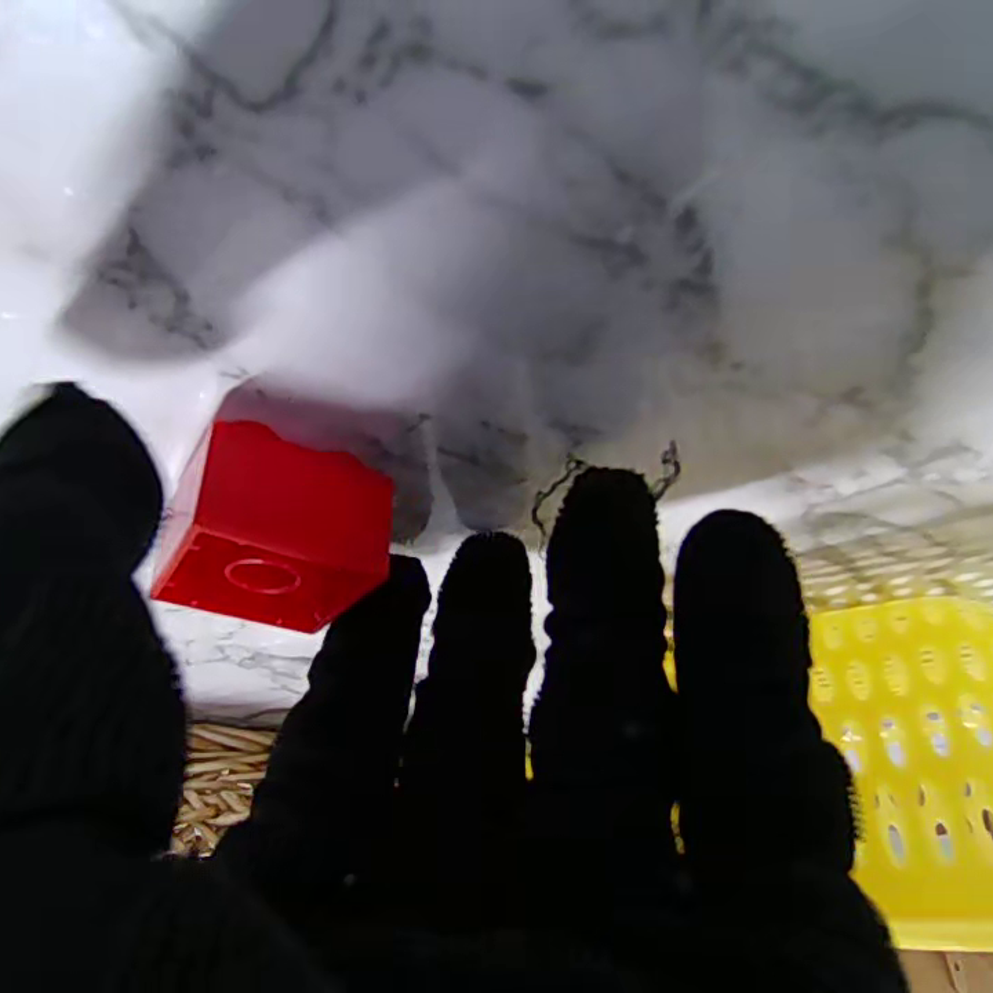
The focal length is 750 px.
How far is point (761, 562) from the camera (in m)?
0.116
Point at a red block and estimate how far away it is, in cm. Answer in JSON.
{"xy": [280, 512], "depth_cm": 11.8}
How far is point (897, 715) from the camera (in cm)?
14.1
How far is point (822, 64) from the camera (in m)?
0.072
